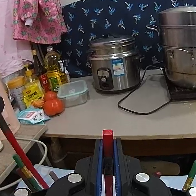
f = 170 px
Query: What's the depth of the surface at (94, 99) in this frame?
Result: Its depth is about 839 millimetres.
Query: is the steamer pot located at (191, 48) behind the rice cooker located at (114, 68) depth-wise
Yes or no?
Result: no
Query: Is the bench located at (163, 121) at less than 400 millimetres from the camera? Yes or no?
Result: no
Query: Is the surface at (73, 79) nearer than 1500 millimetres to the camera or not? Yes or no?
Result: yes
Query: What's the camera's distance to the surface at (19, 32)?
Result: Estimated at 877 millimetres.
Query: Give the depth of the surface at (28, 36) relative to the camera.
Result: 937 millimetres from the camera.
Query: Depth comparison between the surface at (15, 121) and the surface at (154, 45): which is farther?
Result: The surface at (154, 45), I'd say.
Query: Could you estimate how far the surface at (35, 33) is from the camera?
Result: Somewhere near 994 millimetres.
